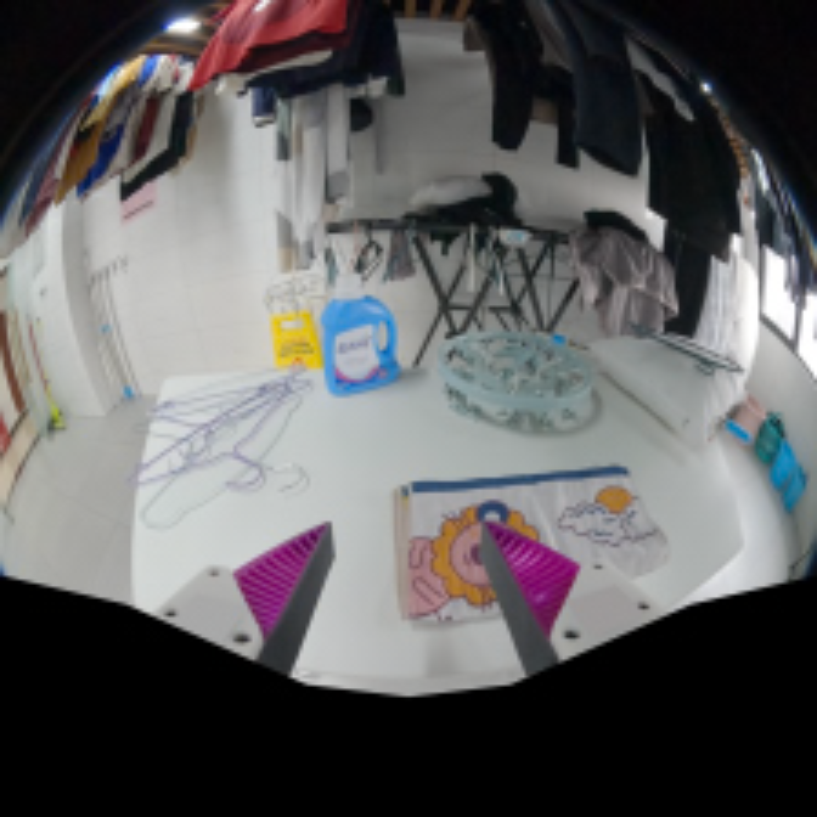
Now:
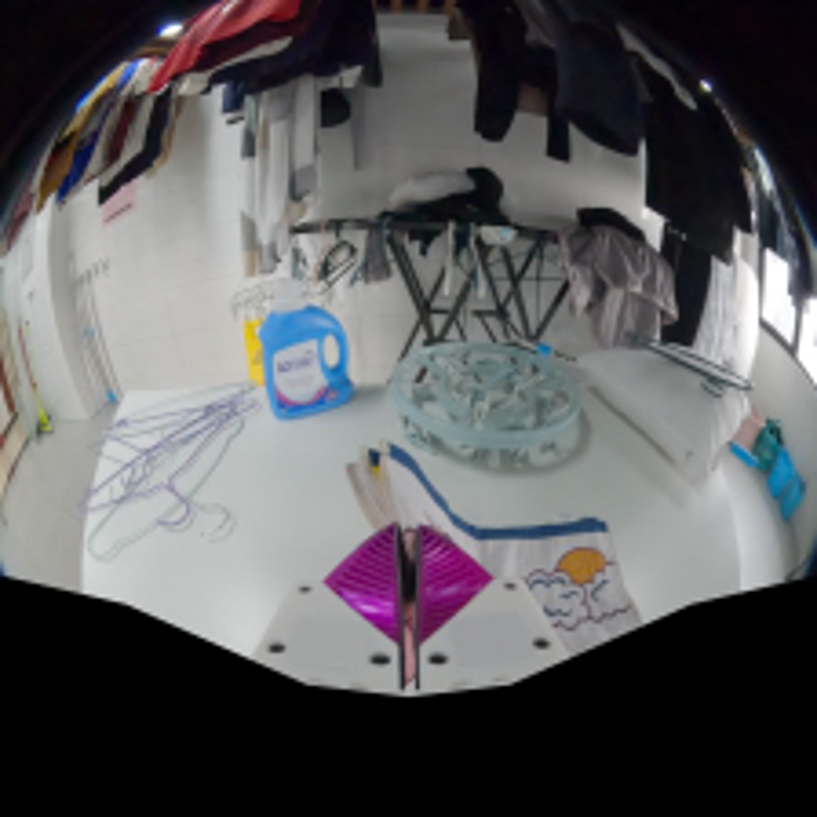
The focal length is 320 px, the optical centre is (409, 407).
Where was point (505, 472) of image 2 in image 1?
[534, 434]
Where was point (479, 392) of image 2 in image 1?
[509, 370]
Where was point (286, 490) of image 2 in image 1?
[354, 450]
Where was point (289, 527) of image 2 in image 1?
[362, 478]
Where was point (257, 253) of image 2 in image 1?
[293, 250]
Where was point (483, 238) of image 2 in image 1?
[501, 240]
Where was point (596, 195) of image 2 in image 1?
[602, 198]
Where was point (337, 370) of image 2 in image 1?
[386, 352]
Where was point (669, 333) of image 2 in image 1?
[670, 326]
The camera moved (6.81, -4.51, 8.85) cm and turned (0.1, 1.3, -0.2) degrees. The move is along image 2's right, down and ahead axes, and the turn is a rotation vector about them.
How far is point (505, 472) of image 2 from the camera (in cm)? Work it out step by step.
Match in image 1: (534, 434)
Lens distortion: too large to triangulate
Estimated depth ≈ 43.5 cm
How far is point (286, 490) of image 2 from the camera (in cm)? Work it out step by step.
Match in image 1: (354, 450)
Lens distortion: too large to triangulate
Estimated depth ≈ 39.7 cm
